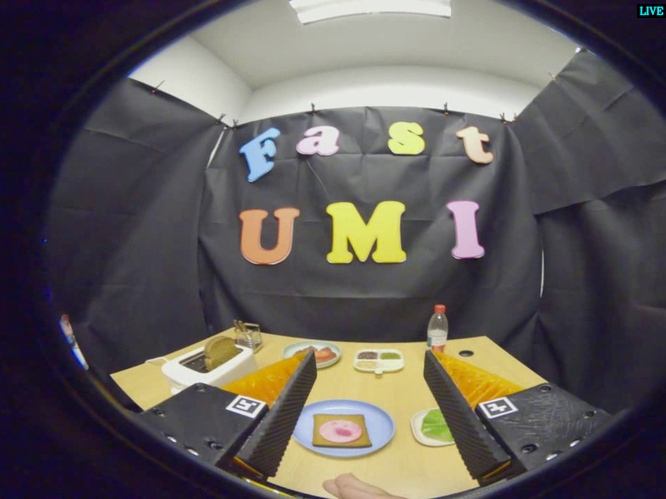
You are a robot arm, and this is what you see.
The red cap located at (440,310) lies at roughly 571 millimetres from the camera.
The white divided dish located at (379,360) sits 620 millimetres from the camera.
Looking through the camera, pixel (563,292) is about 539 millimetres away.
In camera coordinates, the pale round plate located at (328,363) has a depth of 609 millimetres.
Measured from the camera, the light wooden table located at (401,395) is 419 millimetres away.
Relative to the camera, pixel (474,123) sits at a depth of 910 millimetres.
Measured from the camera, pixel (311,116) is 1130 millimetres away.
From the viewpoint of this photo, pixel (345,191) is 1029 millimetres away.
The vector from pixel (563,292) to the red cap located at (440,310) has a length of 656 millimetres.
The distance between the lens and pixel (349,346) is 780 millimetres.
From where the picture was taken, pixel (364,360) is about 629 millimetres away.
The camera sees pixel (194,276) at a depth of 1050 millimetres.
